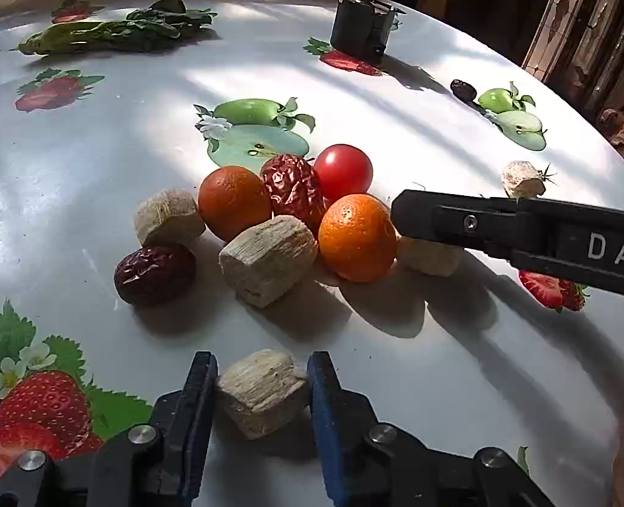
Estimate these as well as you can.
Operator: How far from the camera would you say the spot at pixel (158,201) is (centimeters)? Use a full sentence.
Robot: The camera sees the spot at pixel (158,201) at a depth of 13.6 centimeters.
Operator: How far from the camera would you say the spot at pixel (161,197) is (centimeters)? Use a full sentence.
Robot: The camera sees the spot at pixel (161,197) at a depth of 13.7 centimeters.
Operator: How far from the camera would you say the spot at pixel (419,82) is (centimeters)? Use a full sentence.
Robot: The camera sees the spot at pixel (419,82) at a depth of 33.3 centimeters.
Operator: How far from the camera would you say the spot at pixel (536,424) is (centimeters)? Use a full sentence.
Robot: The camera sees the spot at pixel (536,424) at a depth of 13.6 centimeters.
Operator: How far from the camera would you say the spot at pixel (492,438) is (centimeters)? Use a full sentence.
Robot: The camera sees the spot at pixel (492,438) at a depth of 12.9 centimeters.
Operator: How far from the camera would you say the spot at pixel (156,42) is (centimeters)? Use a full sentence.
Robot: The camera sees the spot at pixel (156,42) at a depth of 27.8 centimeters.
